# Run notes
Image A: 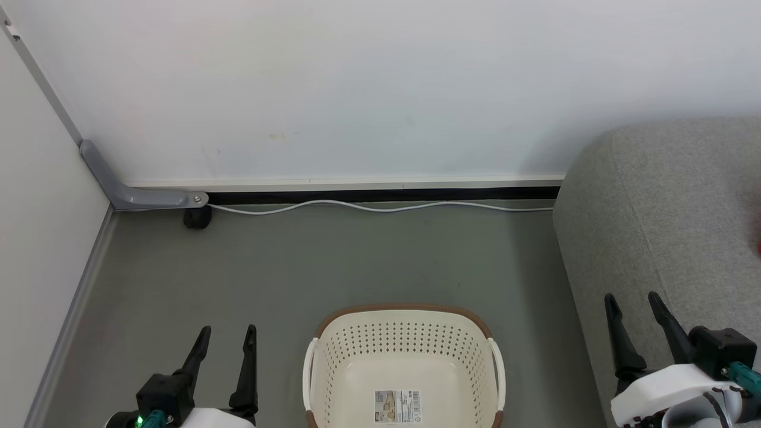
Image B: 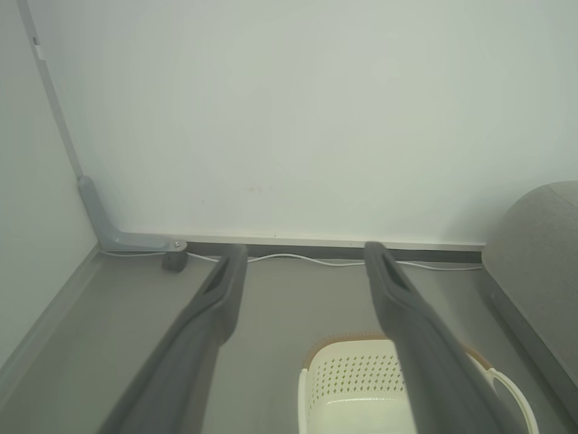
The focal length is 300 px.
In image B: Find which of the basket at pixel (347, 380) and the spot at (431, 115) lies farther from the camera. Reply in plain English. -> For the basket at pixel (347, 380) versus the spot at (431, 115), the deeper object is the spot at (431, 115).
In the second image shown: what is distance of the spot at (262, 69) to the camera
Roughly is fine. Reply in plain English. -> The camera sees the spot at (262, 69) at a depth of 59 cm.
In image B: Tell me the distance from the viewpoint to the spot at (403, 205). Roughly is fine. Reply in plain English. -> The spot at (403, 205) appears at a camera distance of 76 cm.
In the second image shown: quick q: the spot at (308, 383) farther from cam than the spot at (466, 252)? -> no
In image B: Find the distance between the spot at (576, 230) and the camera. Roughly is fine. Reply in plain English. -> Relative to the camera, the spot at (576, 230) sits at a depth of 46 cm.
